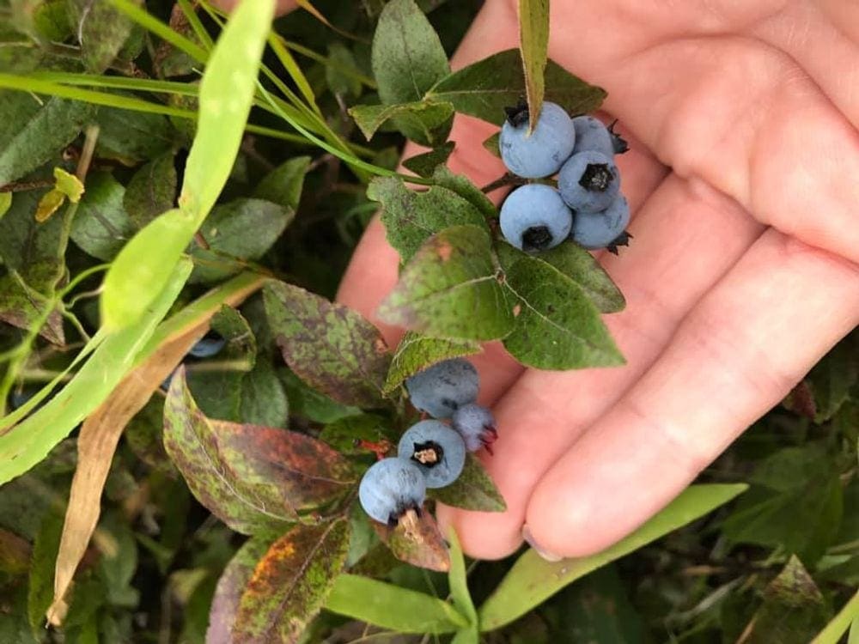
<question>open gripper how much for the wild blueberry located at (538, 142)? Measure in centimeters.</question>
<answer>1 cm</answer>
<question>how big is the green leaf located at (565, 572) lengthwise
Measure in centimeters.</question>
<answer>5 cm</answer>
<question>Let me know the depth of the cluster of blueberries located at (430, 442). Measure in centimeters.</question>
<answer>21 cm</answer>
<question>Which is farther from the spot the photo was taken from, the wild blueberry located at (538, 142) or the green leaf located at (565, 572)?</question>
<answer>The green leaf</answer>
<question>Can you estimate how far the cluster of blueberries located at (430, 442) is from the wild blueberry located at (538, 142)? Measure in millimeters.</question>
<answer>47 mm</answer>
